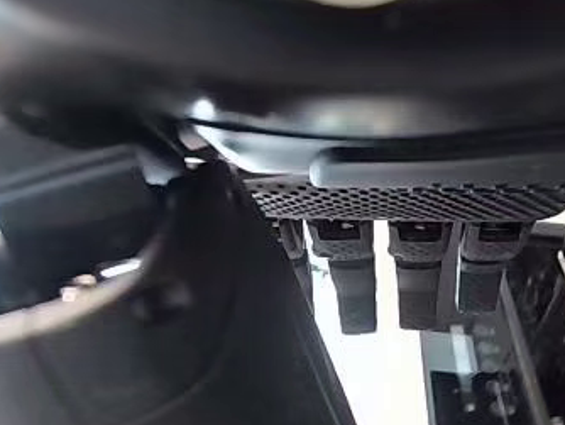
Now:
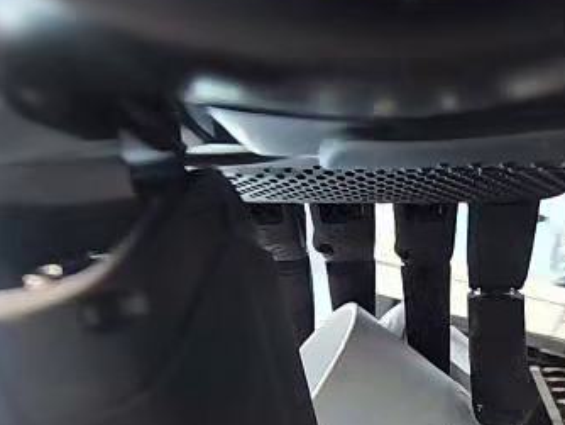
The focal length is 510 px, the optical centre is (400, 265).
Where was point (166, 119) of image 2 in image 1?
on the gripper
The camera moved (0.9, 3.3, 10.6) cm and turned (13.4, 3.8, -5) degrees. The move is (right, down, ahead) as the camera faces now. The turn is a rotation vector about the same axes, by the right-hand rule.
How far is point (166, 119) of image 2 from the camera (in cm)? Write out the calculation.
Same point in image 1: it moves with the camera, so can't triangulate
Depth by eye ≈ 5.2 cm
